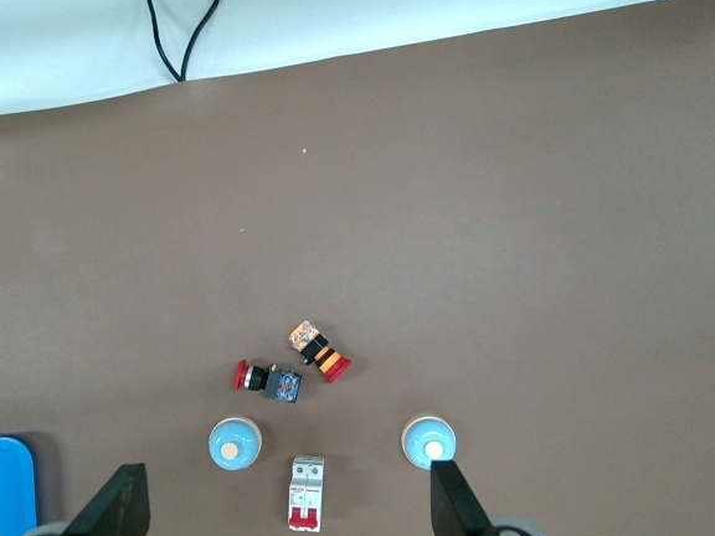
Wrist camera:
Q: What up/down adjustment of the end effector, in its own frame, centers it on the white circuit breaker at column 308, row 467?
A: Down: 183 millimetres.
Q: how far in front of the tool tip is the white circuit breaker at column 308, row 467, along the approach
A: Approximately 373 millimetres.
